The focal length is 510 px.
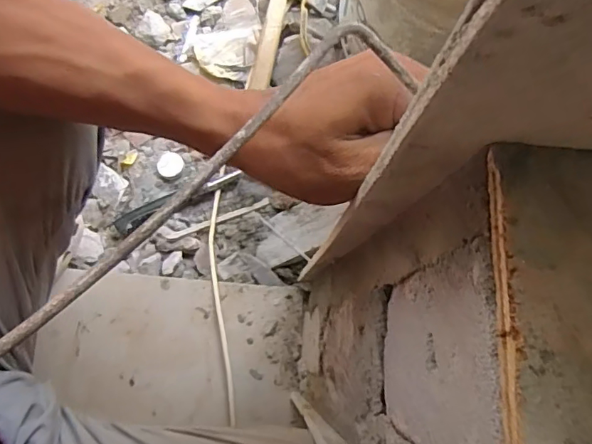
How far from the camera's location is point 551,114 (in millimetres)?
138

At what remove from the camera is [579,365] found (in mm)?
137

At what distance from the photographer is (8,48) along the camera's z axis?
263 millimetres

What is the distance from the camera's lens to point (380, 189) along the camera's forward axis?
21.3 centimetres

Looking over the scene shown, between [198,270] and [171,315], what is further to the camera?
[198,270]

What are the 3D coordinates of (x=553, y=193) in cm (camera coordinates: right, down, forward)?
(7.3, -0.8, 15.2)

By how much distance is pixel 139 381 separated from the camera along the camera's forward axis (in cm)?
66.2

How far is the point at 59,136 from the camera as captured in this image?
358mm

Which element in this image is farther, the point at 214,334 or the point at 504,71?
the point at 214,334

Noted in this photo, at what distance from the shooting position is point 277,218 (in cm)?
77.8

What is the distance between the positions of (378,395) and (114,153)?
649mm

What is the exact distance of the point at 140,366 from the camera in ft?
2.188

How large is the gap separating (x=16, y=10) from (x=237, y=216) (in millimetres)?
527

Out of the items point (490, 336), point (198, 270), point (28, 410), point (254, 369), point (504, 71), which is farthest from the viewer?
point (198, 270)

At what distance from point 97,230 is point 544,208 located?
0.747m

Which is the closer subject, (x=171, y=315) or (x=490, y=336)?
(x=490, y=336)

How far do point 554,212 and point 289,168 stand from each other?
0.125 meters

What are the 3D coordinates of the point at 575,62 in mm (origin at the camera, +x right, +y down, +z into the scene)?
(60, -34, 114)

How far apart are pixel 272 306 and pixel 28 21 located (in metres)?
0.496

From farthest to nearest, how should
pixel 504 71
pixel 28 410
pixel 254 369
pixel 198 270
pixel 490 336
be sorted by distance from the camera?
pixel 198 270 → pixel 254 369 → pixel 28 410 → pixel 490 336 → pixel 504 71

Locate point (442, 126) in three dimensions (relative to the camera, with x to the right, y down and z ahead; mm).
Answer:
(41, -27, 149)

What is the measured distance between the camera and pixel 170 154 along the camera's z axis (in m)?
0.781
